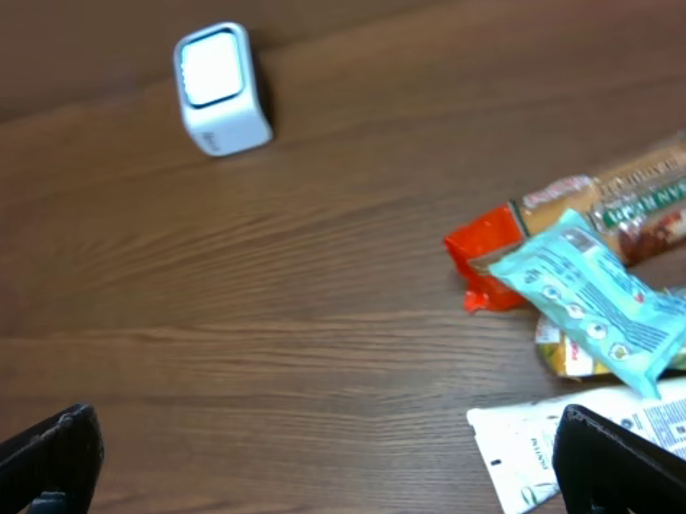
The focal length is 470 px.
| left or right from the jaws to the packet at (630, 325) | Right. |
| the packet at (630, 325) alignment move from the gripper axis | 8 in to the right / 4 in down. |
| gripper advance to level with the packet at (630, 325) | 7 in. |
